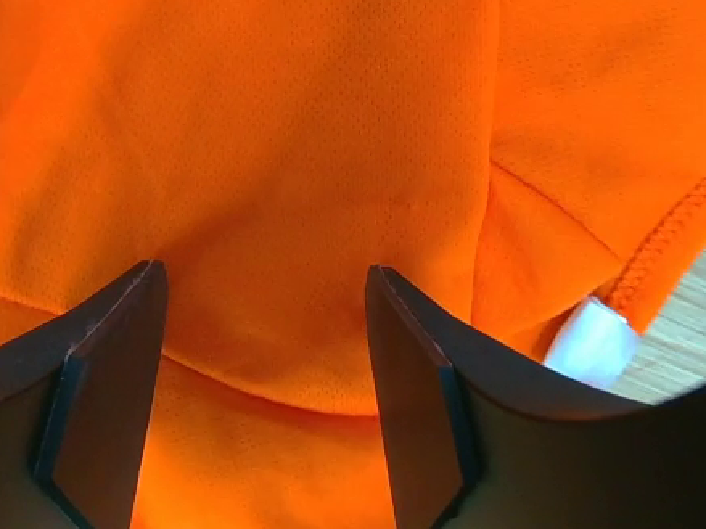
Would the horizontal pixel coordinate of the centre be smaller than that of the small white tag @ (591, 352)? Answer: yes
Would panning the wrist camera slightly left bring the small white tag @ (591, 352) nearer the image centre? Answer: no
